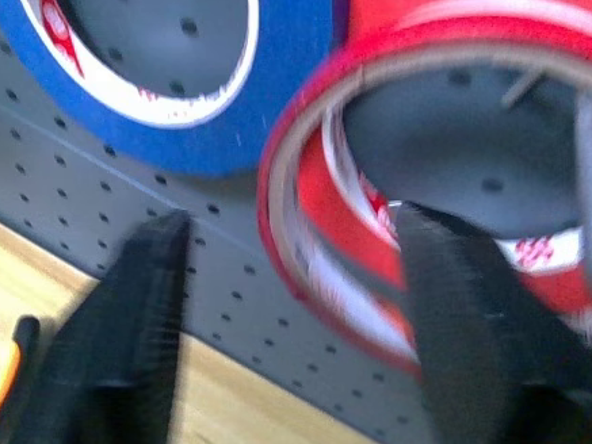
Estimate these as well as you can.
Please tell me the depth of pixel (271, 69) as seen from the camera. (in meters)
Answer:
The depth is 0.141 m.
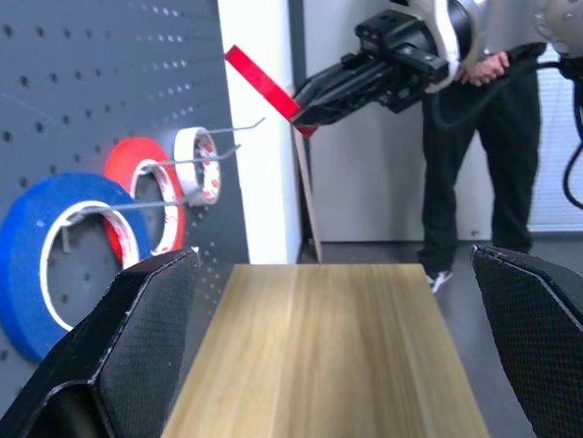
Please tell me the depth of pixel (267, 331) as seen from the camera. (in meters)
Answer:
The depth is 0.466 m.
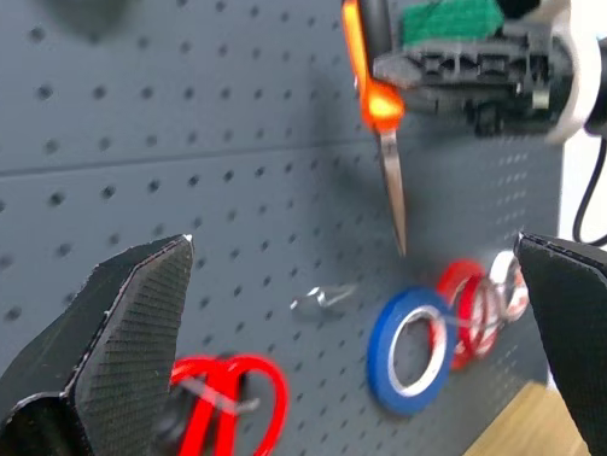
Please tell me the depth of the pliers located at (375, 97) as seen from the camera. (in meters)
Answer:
The depth is 0.252 m.
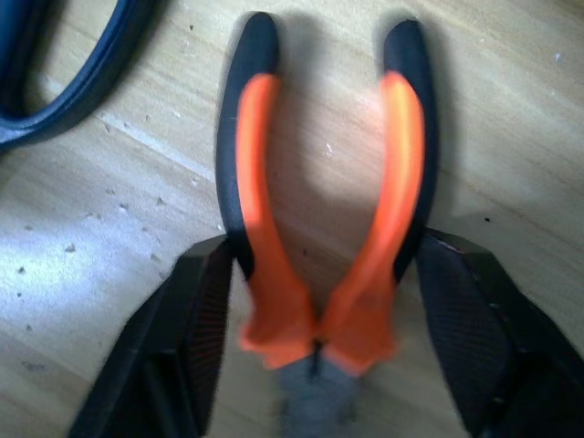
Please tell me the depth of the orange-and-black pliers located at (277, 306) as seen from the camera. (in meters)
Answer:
The depth is 0.093 m.
